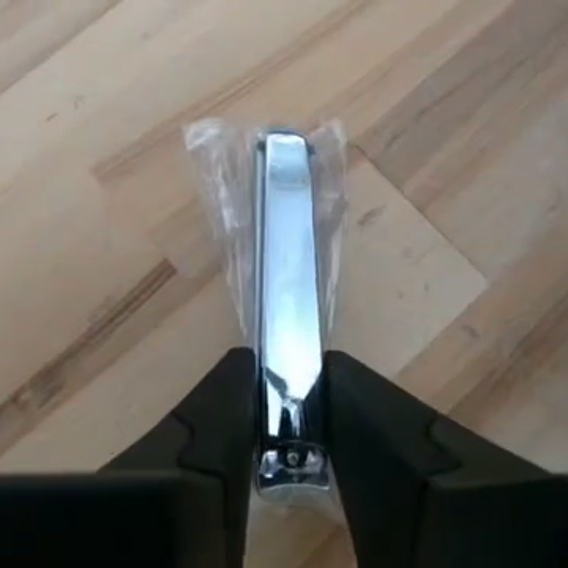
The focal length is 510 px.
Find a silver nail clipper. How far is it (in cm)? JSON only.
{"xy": [294, 467], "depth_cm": 9.3}
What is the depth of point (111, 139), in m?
0.116
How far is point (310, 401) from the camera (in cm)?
9.6
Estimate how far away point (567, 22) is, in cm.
12.3
